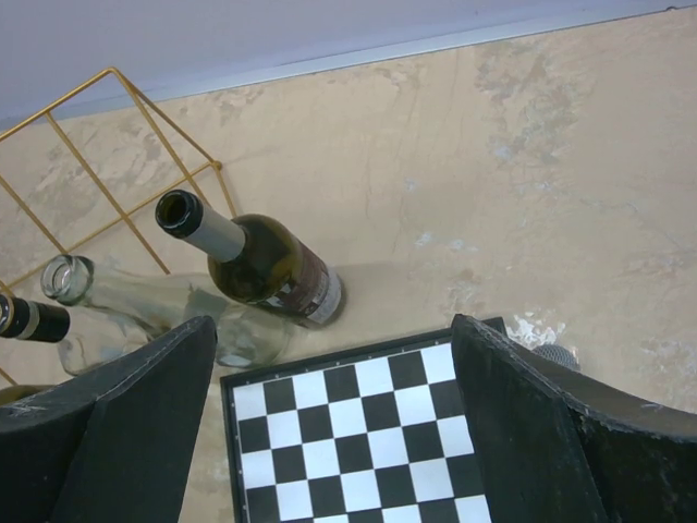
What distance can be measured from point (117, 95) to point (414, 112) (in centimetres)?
46.9

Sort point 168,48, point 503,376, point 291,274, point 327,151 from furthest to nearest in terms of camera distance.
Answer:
point 168,48, point 327,151, point 291,274, point 503,376

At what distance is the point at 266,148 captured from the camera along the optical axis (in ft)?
2.058

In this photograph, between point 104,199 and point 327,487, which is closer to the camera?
point 327,487

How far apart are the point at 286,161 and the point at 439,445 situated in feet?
1.257

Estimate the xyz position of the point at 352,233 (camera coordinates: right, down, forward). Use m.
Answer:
(0.004, -0.033, 0.565)

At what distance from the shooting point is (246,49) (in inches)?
25.60

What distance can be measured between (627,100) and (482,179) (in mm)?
177

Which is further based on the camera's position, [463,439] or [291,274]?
[463,439]

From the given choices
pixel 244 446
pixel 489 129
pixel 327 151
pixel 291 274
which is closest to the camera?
pixel 291 274

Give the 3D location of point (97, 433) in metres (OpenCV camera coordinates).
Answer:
(-0.050, 0.034, 0.091)

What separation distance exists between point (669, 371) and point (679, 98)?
0.291 m

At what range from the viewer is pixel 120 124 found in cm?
70.2

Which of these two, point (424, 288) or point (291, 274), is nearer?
point (291, 274)

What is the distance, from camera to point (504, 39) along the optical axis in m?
0.586

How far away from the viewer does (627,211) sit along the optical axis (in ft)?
1.632

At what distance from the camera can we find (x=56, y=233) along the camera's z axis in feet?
2.222

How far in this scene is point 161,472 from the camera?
0.375 ft

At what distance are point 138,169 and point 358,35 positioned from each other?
359mm

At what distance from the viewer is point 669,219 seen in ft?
1.594

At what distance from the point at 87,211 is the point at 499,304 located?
0.577 meters

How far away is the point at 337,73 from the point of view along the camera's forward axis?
2.074 feet

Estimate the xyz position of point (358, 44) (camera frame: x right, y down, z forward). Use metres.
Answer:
(0.014, -0.292, 0.639)
